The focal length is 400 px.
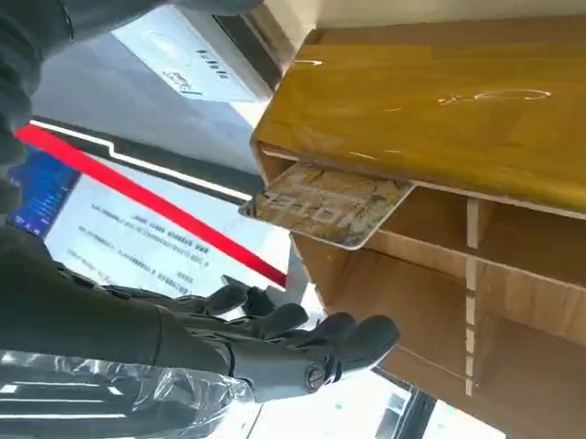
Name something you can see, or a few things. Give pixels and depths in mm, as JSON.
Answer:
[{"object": "card", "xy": [327, 203], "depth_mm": 141}]

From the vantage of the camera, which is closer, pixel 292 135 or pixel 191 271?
pixel 292 135

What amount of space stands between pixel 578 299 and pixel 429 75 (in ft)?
0.44

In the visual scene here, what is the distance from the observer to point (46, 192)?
15.630 ft

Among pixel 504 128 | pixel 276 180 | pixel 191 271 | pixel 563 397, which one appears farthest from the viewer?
pixel 191 271

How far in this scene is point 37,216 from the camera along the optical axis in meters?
4.71

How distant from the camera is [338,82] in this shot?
173mm

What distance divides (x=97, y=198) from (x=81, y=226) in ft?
1.11

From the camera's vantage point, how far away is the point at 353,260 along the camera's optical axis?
271 millimetres

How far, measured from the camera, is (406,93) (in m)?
0.15

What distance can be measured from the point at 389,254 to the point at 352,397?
11.140 feet

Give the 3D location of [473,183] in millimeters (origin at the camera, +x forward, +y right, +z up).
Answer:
(124, 57, 11)

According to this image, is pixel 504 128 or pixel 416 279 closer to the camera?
pixel 504 128

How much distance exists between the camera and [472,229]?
13.8 centimetres

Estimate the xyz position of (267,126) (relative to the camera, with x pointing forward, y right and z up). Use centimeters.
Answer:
(18.2, -1.2, 4.3)

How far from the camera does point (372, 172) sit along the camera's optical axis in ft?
0.48

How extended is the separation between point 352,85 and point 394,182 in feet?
0.17

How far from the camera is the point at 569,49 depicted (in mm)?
125
